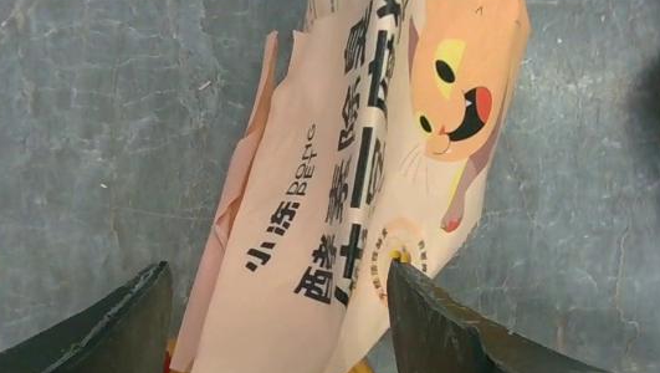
depth margin the point at column 260, row 44 over the point at column 256, row 368 (cm): 19.5
Euclidean distance the point at column 277, row 313 to the point at column 654, row 316 (cm): 24.8
the point at column 633, row 261 camera depth (cm): 32.2
distance the point at column 256, row 368 to the point at column 260, row 44 (cm): 25.0
estimated depth of the point at column 277, row 313 (cm): 18.2
the point at column 152, row 337 range from camera (cm): 12.4
